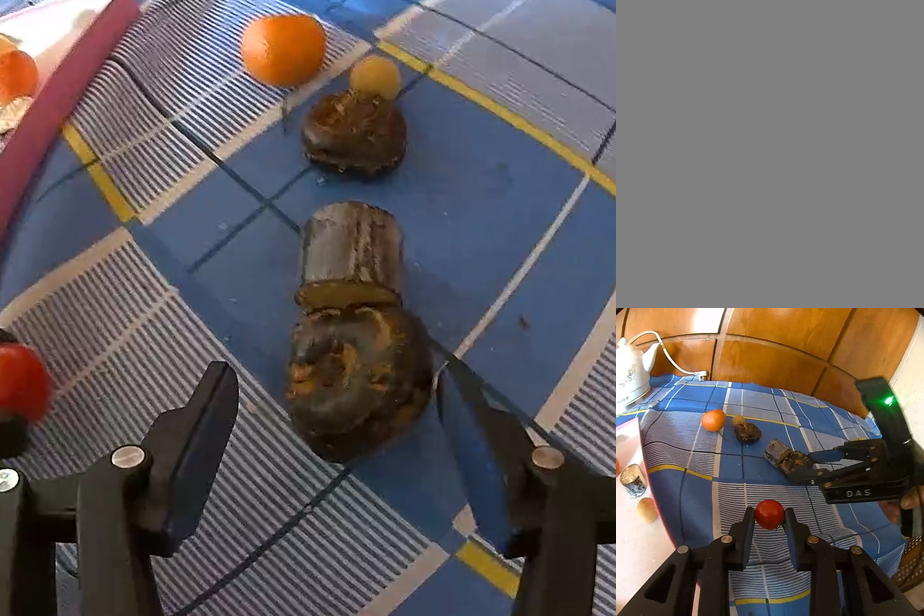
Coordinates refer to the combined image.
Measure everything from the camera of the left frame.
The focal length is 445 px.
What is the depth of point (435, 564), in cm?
11.4
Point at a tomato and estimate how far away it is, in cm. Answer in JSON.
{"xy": [12, 381], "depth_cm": 9.7}
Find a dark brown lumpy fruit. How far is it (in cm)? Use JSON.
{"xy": [361, 384], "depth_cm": 11.6}
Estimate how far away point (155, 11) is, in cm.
24.8
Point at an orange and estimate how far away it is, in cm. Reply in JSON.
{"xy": [283, 49], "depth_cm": 18.6}
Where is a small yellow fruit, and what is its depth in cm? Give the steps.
Location: (376, 77)
Edges: (351, 70), (402, 82)
Span in the image = sqrt((402 - 351)^2 + (82 - 70)^2) = 52 px
Physical span ≈ 2.4 cm
Depth = focal length * physical span / span in the image = 445 * 2.4 / 52 = 20.5 cm
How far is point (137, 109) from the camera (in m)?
0.21
